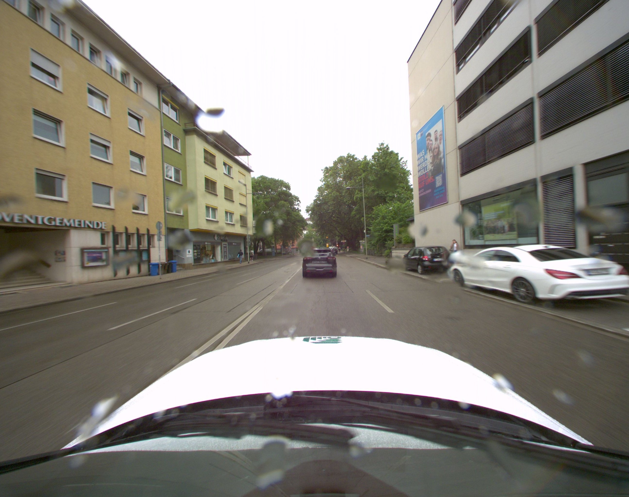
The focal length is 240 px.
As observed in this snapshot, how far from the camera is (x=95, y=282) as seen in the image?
45.0 feet

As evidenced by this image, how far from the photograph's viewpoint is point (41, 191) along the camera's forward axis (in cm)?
1195

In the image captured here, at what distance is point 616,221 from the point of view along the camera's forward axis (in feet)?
25.5

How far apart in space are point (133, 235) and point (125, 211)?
5.57ft

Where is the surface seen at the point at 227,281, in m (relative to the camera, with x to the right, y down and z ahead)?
(-4.65, 1.73, 11.95)

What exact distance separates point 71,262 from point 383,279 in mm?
16768

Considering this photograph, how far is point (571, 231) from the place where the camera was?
8976mm

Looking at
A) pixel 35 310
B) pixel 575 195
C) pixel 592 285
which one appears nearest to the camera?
pixel 592 285

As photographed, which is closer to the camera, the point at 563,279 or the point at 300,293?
the point at 563,279

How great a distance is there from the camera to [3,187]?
1047 centimetres

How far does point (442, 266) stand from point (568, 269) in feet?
22.3

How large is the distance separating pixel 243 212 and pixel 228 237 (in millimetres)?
4113

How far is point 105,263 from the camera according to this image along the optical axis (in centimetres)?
1464

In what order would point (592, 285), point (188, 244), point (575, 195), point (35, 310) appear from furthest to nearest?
point (188, 244) → point (575, 195) → point (35, 310) → point (592, 285)

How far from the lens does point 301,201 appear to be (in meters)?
56.2

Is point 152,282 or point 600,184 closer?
point 600,184

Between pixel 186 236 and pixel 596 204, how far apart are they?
26020mm

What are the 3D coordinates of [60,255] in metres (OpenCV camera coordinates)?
(-14.61, 0.45, 13.32)

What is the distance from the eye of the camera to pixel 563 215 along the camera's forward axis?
9.41 metres

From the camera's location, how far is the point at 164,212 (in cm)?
1940

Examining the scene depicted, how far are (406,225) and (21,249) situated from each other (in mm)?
34519

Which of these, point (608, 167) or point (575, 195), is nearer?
point (608, 167)

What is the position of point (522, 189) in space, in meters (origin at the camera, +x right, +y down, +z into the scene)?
(9.81, -2.75, 11.37)
